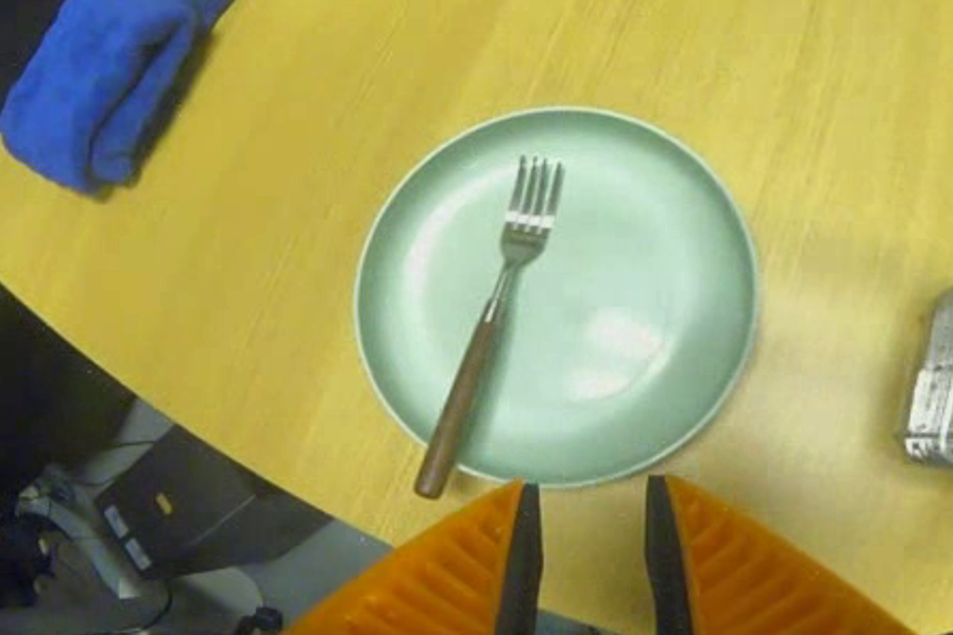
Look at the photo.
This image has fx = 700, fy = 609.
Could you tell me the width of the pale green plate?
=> ~205 mm.
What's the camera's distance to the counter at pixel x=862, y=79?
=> ~378 mm.
